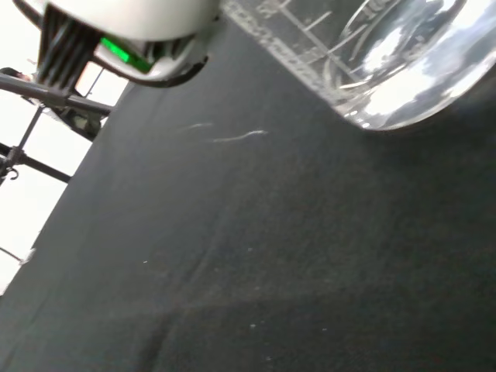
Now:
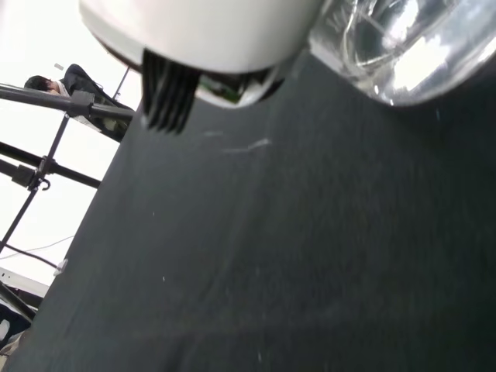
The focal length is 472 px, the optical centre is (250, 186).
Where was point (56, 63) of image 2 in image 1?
[28, 58]
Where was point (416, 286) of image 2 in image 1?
[416, 251]
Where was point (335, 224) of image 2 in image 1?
[333, 201]
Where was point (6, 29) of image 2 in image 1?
out of view
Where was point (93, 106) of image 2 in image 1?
[70, 98]
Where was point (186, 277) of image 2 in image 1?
[171, 258]
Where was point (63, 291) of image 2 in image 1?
[29, 279]
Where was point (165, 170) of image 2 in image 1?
[148, 159]
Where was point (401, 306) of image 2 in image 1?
[400, 270]
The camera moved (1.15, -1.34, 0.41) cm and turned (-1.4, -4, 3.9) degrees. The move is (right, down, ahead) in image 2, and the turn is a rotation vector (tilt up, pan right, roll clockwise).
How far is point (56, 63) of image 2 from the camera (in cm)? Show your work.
In image 1: (28, 58)
Lens distortion: small
Without the rotation = (28, 58) rotated by (1.4, 4, -3.9) degrees = (57, 64)
Disparity in x = 57 − 56 = 1 px, too small to triangulate
Estimated depth ≈ 496.1 cm
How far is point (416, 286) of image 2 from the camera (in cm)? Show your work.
In image 1: (416, 251)
Lens distortion: small
Without the rotation = (416, 251) rotated by (1.4, 4, -3.9) degrees = (457, 228)
Disparity in y = 228 − 286 = -58 px
Pixels from centre = 228 − 186 = 42 px
Depth = (focal length × move down − pixels from centre × move ahead) / disparity = (472 × (-1.34) − 42 × 0.41) / (-58) = (-632.48 − 17.22) / (-58) = -649.7 / (-58) = 11.2 cm
